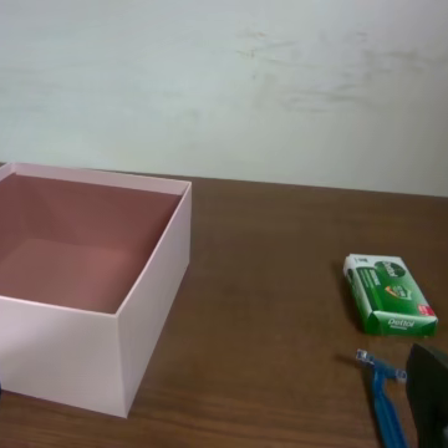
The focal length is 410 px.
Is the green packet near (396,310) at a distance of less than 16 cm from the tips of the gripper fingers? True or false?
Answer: False.
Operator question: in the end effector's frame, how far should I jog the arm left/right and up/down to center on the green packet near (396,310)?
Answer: Right: 16.9 cm; down: 13.5 cm.
